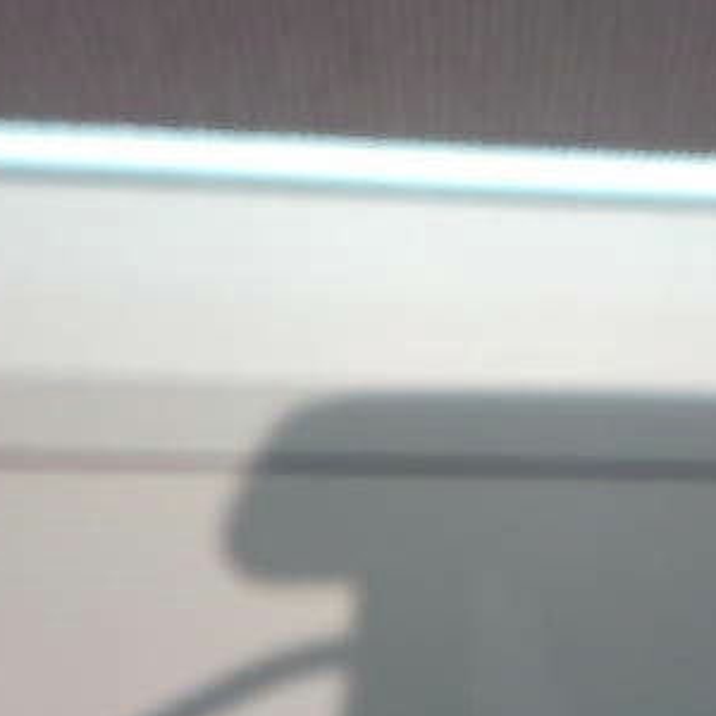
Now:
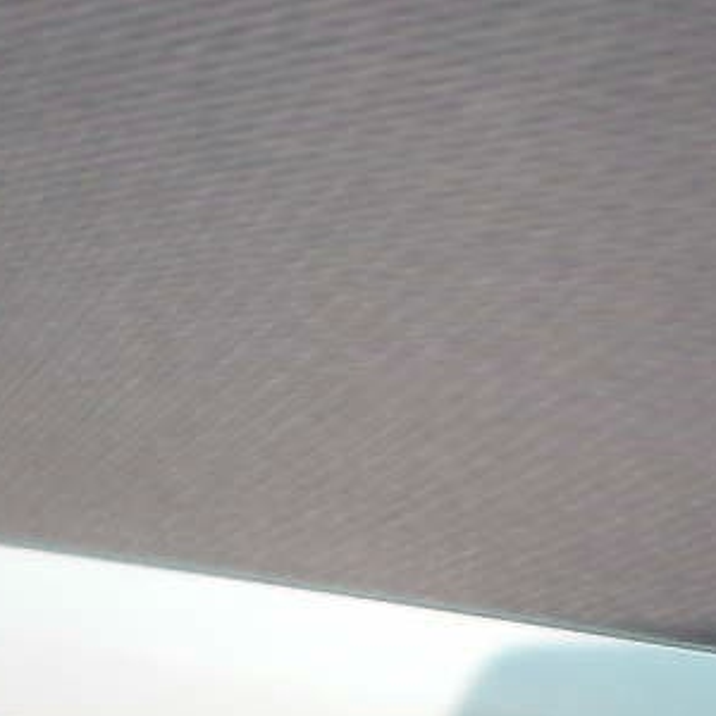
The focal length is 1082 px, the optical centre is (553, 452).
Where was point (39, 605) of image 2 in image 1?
out of view
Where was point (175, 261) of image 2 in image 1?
out of view
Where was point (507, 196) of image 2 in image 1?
out of view
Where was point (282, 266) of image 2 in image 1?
out of view
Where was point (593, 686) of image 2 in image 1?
[320, 259]
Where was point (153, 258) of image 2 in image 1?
out of view
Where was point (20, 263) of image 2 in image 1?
out of view
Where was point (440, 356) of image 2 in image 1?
out of view
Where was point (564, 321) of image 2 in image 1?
out of view
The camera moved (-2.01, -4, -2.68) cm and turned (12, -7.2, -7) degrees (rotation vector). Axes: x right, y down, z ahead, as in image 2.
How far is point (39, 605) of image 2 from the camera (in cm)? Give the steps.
In image 1: out of view, so can't triangulate
Depth ≈ 20.5 cm
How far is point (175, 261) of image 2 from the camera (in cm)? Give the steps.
In image 1: out of view, so can't triangulate
Depth ≈ 11.9 cm
